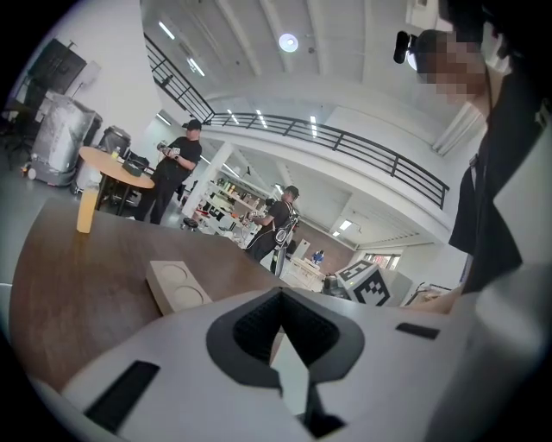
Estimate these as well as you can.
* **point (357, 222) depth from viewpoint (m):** 3.94
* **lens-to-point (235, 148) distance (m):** 3.23
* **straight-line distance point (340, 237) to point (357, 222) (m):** 1.54
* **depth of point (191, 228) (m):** 2.30
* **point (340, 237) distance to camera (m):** 5.33
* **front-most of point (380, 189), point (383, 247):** point (380, 189)
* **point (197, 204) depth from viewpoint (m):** 3.12
